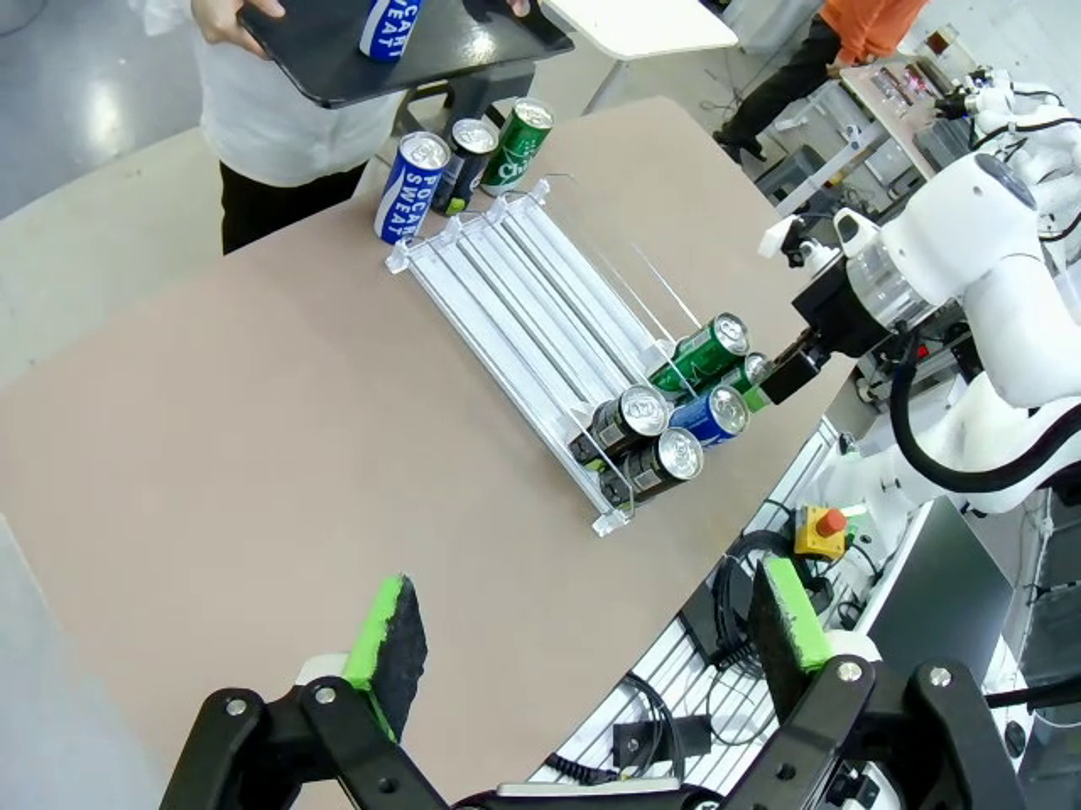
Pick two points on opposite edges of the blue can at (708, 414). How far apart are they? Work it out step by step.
True size ≈ 5.0 cm
Edge pixels: (698, 397), (724, 440)
Size in the image = √((724 − 698)² + (440 − 397)²) = 50 px
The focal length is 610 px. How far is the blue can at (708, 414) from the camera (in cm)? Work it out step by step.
Distance from the camera = focal length × true size / size in the image = 610 × 5.0 / 50 = 61.0 cm
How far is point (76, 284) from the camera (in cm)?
126.3
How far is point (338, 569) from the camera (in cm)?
51.5
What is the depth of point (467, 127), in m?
0.62
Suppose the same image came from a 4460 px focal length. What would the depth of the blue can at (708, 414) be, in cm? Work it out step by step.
Distance from the camera = focal length × true size / size in the image = 4460 × 5.0 / 50 = 446.0 cm
